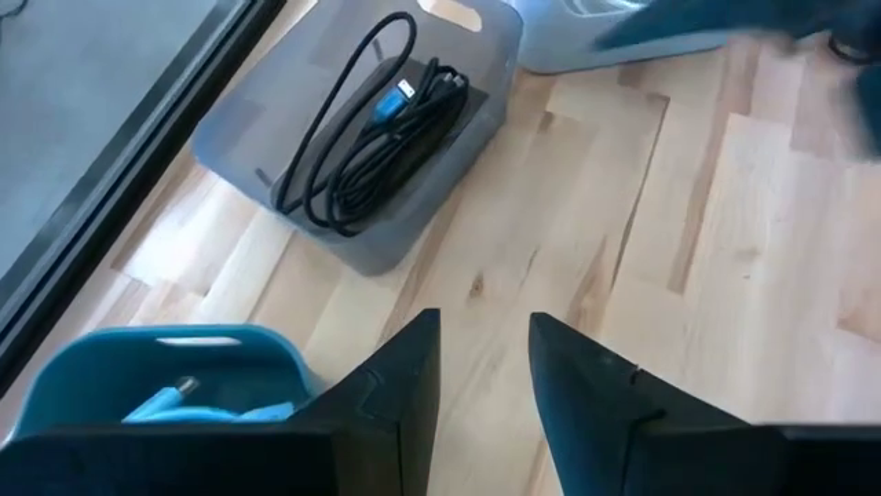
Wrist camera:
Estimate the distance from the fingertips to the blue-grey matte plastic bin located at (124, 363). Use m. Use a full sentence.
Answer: The distance separating the blue-grey matte plastic bin located at (124, 363) from the fingertips is 0.243m.
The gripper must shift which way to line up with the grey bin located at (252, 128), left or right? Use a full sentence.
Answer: In this image, the grey bin located at (252, 128) sits on the gripper's left.
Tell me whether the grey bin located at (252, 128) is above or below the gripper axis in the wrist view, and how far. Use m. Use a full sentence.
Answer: In end-effector coordinates, the vertical delta from the gripper's pointing axis to the grey bin located at (252, 128) is 0.029m up.
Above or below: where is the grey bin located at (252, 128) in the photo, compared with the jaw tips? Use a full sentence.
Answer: The grey bin located at (252, 128) appears above the jaw tips in the photo.
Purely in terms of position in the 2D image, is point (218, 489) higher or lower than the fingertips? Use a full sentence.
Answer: In the 2D image, point (218, 489) appears lower than the fingertips.
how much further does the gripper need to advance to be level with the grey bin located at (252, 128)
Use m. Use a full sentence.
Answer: For the fingertips to be even with the grey bin located at (252, 128), the arm must advance 0.250m.
